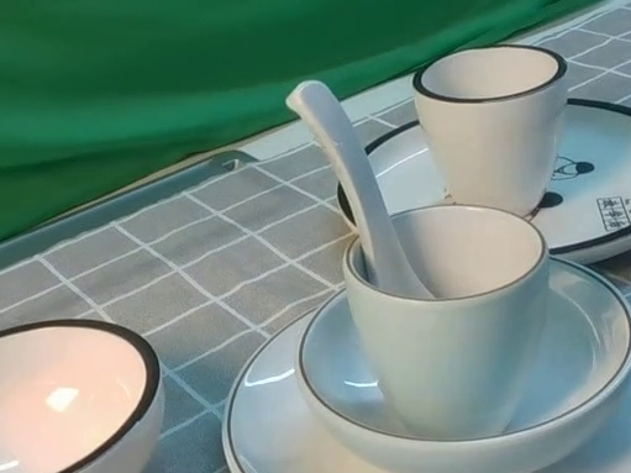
How much distance separates the camera from pixel x=294, y=31? Report lengths in inches.
29.2

Determine the distance from pixel x=336, y=47 to pixel x=294, y=31. Report lengths in inches.
1.4

Can you tell how far pixel x=177, y=108 is from the camera? Report lengths in inches.
27.8

Looking at this photo, what's the depth of pixel x=163, y=278? Report lengths in inches.
23.3

What's the depth to pixel x=46, y=66? Report lengths in inches.
25.8

How far into the scene is pixel x=336, y=47, counting from the camera? Report lengths in inches.
30.0

